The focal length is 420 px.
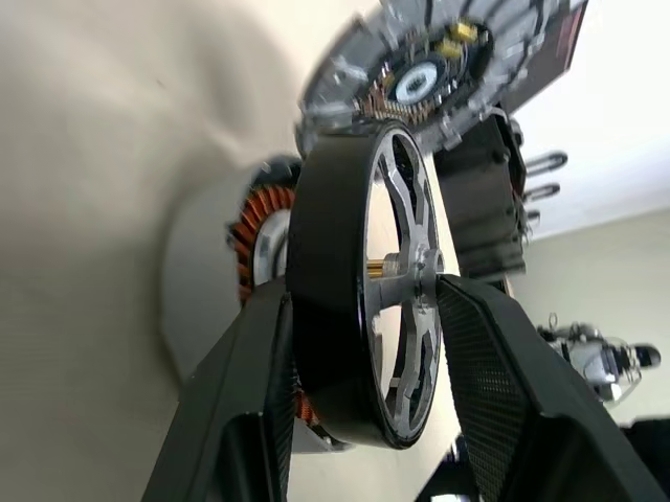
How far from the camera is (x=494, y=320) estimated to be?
0.072m

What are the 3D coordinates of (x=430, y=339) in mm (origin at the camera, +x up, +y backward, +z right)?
(-27, -128, 30)

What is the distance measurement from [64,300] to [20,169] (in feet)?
0.098

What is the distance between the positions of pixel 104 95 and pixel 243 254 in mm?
59

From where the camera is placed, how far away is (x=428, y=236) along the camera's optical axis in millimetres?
146

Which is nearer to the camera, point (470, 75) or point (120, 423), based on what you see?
point (120, 423)

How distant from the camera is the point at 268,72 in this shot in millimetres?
198

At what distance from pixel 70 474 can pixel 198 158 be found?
9.7 cm

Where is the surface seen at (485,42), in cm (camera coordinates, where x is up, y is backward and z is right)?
(7.6, -14.7, 5.4)

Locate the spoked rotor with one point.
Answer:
(366, 294)

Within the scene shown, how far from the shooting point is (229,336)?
0.074m

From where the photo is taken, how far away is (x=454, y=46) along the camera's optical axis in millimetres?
146

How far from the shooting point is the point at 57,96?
100mm

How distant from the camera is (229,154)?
0.519 feet

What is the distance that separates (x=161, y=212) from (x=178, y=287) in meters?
0.024

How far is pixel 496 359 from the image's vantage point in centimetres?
6.7

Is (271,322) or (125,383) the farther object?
(125,383)

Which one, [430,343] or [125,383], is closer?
[125,383]
